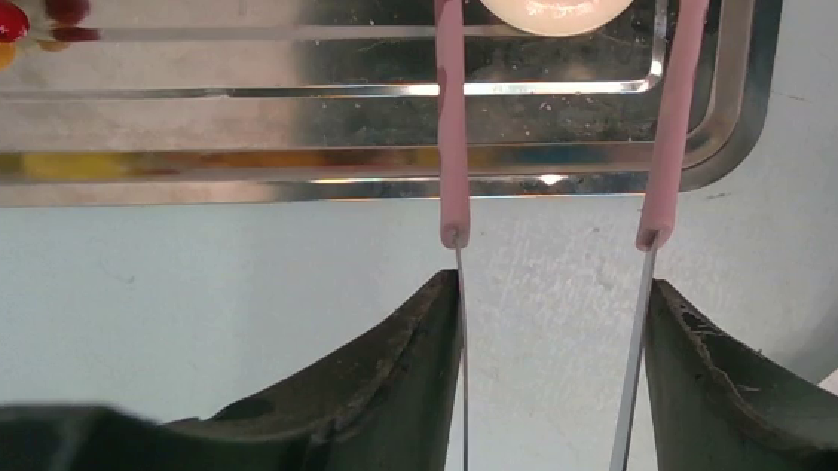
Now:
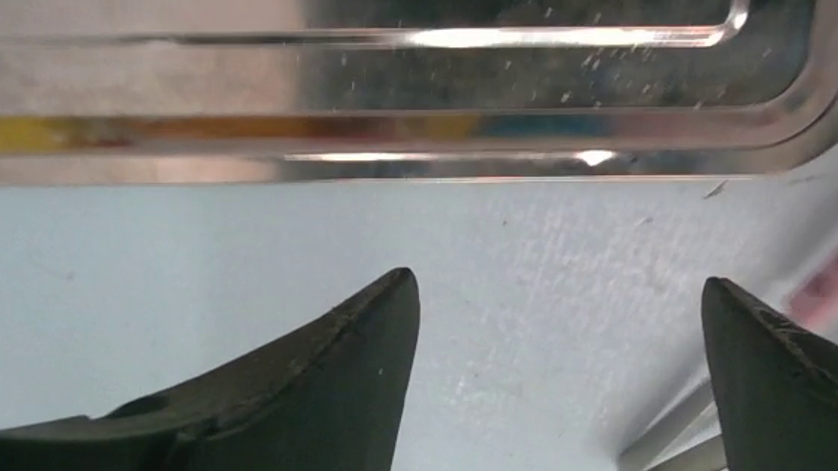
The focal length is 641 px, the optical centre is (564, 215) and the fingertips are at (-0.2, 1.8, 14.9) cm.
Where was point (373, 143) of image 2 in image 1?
[377, 170]
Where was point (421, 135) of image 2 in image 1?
[413, 164]
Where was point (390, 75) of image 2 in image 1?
[392, 118]
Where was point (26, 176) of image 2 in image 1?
[103, 198]
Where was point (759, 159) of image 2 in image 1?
[679, 180]
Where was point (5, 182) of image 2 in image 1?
[88, 203]
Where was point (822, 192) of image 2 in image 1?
[732, 206]
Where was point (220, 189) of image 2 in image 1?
[258, 207]
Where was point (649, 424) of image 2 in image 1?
[604, 404]
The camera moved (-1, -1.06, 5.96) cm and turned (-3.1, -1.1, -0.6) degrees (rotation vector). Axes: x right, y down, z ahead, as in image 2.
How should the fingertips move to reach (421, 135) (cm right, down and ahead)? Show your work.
Same point in image 1: (413, 164)
Lens distortion: small
Corrected for the turn = (413, 164) rotated by (3.1, 1.1, 0.6) degrees = (426, 128)
Shift in y = 128 - 135 = -7 px, too small to triangulate
Depth by eye ~ 20.4 cm
Right of the camera = (x - centre x) * depth / focal length = (421 - 564) * 20.4 / 641 = -4.6 cm
Down from the camera = (y - centre y) * depth / focal length = (135 - 215) * 20.4 / 641 = -2.5 cm
From the fingertips = (right, down, depth) - fingertips = (-4.6, -2.5, 20.4) - (-0.2, 1.8, 14.9) = (-4.4, -4.3, 5.5) cm
Would the fingertips close on that exact spot? no
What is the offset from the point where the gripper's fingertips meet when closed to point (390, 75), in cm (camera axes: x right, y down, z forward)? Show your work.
Same point in image 1: (392, 118)
Lens distortion: small
Corrected for the turn = (392, 118) rotated by (3.1, 1.1, 0.6) degrees = (405, 81)
Shift in x = 405 - 390 = 15 px
Pixels from centre = 405 - 564 = -159 px
Depth = (focal length * move right - pixels from centre * move ahead) / shift = (641 * (-1) - (-159) * 5.96) / 15 = (-641 - (-947.64)) / 15 = 306.64 / 15 = 20.4 cm
Right of the camera = (x - centre x) * depth / focal length = (390 - 564) * 20.4 / 641 = -5.5 cm
Down from the camera = (y - centre y) * depth / focal length = (75 - 215) * 20.4 / 641 = -4.5 cm
From the fingertips = (right, down, depth) - fingertips = (-5.5, -4.5, 20.4) - (-0.2, 1.8, 14.9) = (-5.3, -6.3, 5.5) cm
Would the fingertips close on that exact spot? no
